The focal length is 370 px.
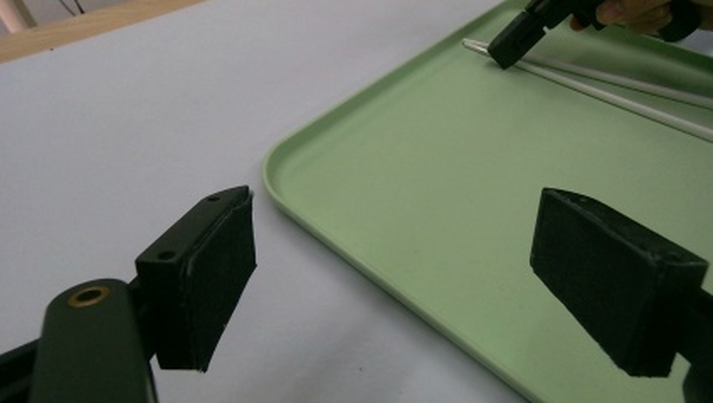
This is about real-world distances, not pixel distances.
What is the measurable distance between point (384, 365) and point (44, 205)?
0.657 ft

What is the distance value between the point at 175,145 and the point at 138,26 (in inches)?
6.89

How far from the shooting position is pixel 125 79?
0.907 ft

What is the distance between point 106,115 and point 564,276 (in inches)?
11.25

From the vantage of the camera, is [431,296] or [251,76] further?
[251,76]

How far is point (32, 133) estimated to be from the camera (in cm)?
23.5

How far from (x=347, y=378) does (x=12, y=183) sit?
218 mm

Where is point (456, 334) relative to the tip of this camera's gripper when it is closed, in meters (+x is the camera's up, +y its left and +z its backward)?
(-0.055, -0.033, -0.044)

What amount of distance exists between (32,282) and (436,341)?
0.190 meters

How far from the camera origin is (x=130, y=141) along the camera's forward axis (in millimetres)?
234

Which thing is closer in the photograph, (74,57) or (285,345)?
(285,345)

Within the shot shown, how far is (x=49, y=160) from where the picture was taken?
0.220m

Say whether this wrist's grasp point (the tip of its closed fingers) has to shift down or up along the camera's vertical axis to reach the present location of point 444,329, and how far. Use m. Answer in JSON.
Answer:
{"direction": "down", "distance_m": 0.054}

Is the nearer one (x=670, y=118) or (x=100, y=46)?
(x=670, y=118)

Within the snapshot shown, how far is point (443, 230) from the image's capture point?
0.658 feet

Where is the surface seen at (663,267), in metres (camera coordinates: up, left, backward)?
(-0.012, -0.054, -0.064)

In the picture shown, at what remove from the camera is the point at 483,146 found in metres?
0.248

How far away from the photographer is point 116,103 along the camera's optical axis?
0.846 feet

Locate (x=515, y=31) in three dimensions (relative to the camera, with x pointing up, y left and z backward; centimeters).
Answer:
(13.7, -12.7, -29.1)

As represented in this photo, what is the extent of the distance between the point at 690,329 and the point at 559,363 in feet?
0.361

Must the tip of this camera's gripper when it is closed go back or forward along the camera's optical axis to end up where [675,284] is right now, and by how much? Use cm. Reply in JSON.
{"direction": "back", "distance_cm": 4.7}

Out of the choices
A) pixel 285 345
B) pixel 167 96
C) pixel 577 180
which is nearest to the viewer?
pixel 285 345

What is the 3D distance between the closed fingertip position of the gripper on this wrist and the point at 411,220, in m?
0.095

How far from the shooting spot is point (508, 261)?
0.191 metres

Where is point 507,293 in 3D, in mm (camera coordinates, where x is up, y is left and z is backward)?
(-45, -74, -179)

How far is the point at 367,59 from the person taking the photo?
314 mm

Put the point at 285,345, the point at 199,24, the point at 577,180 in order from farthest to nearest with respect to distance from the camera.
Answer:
the point at 199,24 → the point at 577,180 → the point at 285,345
